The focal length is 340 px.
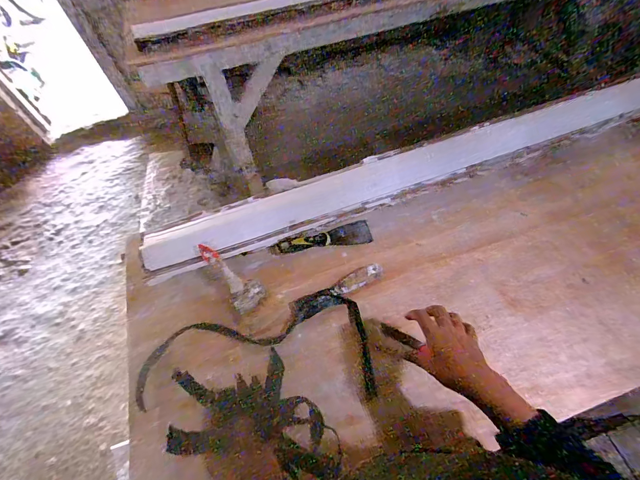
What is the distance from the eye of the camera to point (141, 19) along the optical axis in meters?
1.797

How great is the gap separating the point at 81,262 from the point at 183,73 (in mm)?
1109

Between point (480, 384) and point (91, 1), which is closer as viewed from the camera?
point (480, 384)

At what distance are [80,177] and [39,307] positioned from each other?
2.862 feet

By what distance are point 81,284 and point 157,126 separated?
0.987 meters

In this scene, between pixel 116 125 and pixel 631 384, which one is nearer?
pixel 631 384

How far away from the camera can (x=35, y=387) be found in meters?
1.467

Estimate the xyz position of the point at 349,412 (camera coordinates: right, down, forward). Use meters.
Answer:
(0.046, 0.268, 0.529)

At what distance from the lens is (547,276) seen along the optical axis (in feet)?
2.085

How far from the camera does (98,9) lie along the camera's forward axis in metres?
1.739

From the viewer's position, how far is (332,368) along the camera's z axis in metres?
0.565

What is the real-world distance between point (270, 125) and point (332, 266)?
993 millimetres

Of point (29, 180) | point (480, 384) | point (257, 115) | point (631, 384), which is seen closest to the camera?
point (480, 384)

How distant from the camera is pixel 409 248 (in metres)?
0.696

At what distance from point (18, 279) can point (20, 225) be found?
0.341m

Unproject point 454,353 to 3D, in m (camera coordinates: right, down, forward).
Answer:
(0.182, 0.154, 0.462)

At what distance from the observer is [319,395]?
547 millimetres

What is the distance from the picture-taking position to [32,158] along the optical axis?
2199mm

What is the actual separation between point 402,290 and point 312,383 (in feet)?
0.821

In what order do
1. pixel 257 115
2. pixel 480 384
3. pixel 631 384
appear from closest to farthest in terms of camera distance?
pixel 480 384 → pixel 631 384 → pixel 257 115

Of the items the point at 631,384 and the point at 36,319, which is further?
the point at 36,319

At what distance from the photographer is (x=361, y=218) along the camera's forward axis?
2.340ft

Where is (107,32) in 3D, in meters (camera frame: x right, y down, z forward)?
(-1.142, -1.115, 1.823)
